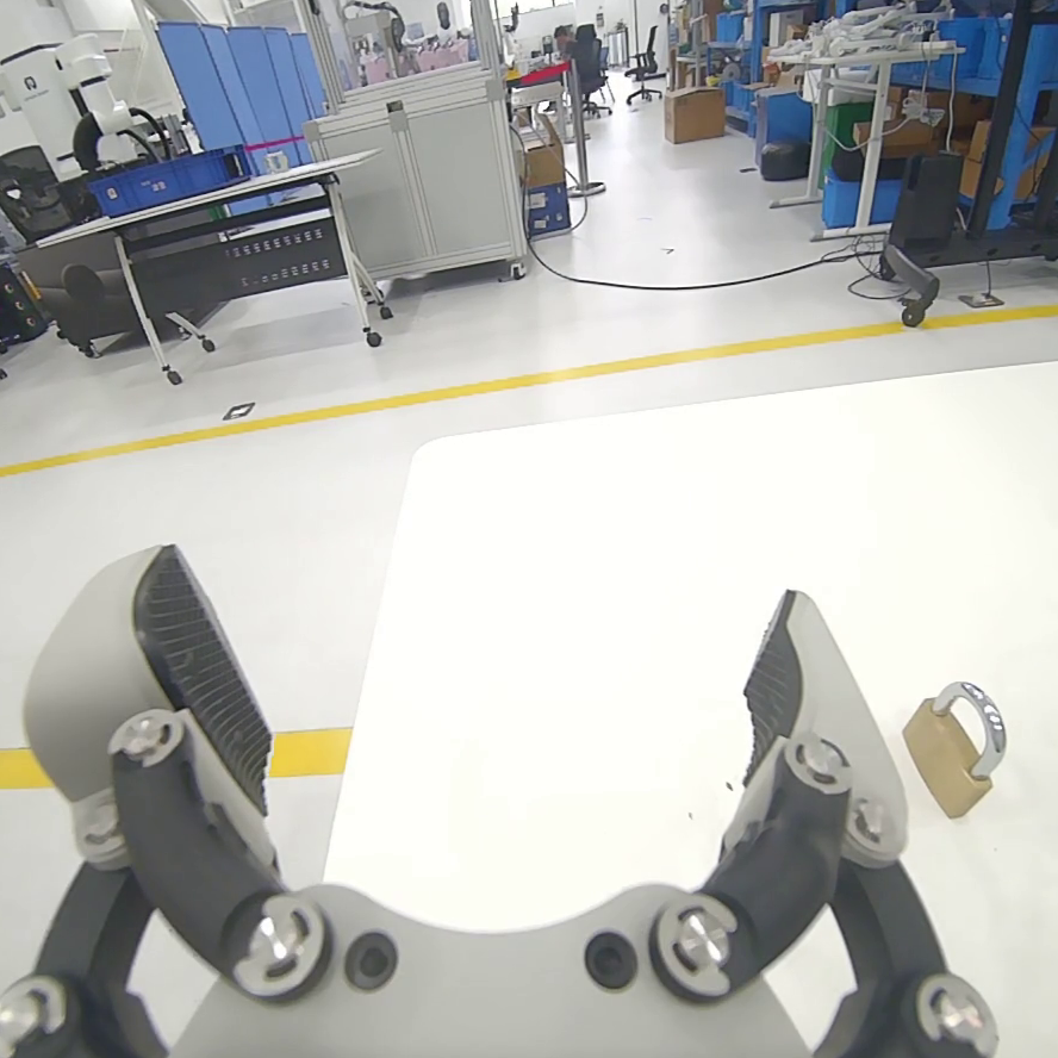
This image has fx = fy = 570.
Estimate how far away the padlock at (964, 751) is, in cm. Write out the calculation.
Actual size ≈ 4.3 cm
Edge pixels: (931, 698), (989, 790)
Size in pixels = √((989 − 931)² + (790 − 698)²) = 109 px
Distance = focal length × actual size / size in pixels = 570 × 4.3 / 109 = 22.5 cm
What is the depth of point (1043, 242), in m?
1.981
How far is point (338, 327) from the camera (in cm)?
308.3
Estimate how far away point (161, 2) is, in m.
5.525
